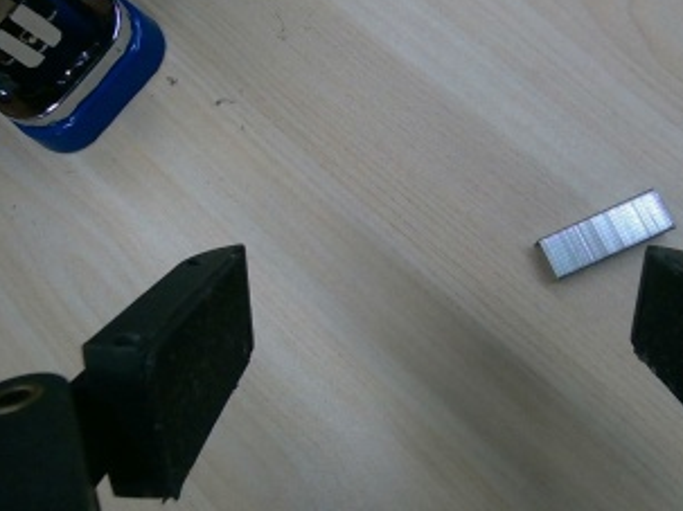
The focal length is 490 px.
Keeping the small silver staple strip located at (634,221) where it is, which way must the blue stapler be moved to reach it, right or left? Right
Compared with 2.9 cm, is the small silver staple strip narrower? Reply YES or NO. YES
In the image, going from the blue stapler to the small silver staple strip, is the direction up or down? Down
